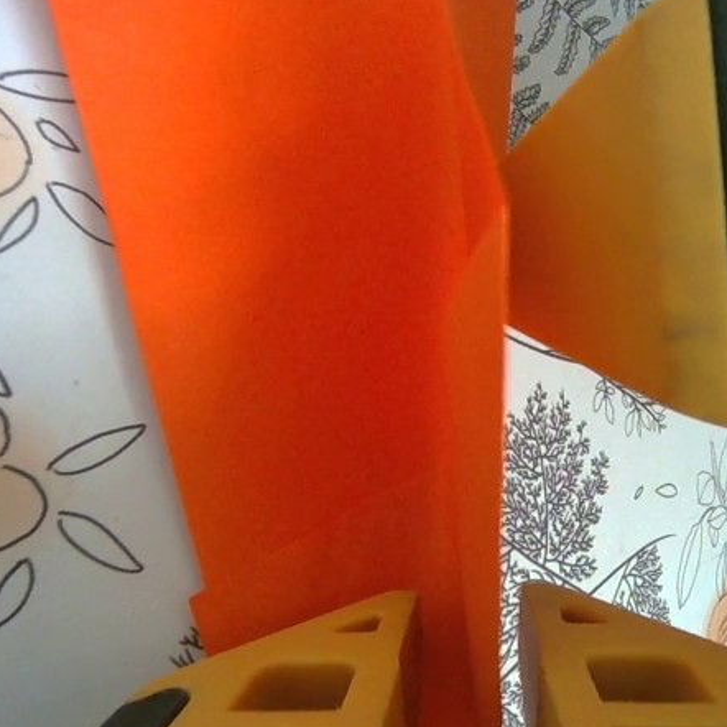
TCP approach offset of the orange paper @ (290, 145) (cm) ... 2
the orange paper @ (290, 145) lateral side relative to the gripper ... left
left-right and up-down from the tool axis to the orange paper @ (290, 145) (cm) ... left: 2; up: 6
